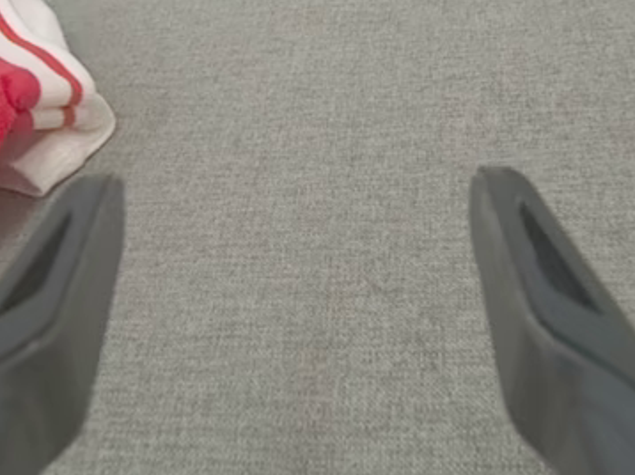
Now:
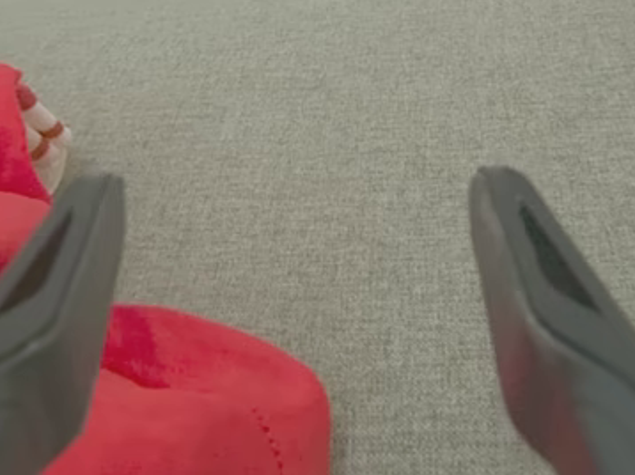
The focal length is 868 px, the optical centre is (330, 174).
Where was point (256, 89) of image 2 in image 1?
[324, 24]
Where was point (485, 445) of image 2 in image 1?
hidden
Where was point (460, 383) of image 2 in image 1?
hidden
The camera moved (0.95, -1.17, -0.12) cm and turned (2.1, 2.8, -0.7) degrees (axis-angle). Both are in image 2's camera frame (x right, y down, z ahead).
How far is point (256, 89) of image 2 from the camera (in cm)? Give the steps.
In image 1: (324, 24)
Lens distortion: small
Without the rotation = (324, 24) rotated by (-2.1, -2.8, 0.7) degrees = (283, 56)
Shift in y = 56 - 89 = -33 px
Pixels from centre = 56 - 174 = -118 px
Depth = (focal length * move down - pixels from centre * move ahead) / shift = (868 * (-1.17) - (-118) * (-0.12)) / (-33) = (-1015.56 - 14.16) / (-33) = -1029.72 / (-33) = 31.2 cm
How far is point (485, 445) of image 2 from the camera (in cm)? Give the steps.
In image 1: hidden, so can't triangulate
Depth by eye ~ 18.0 cm
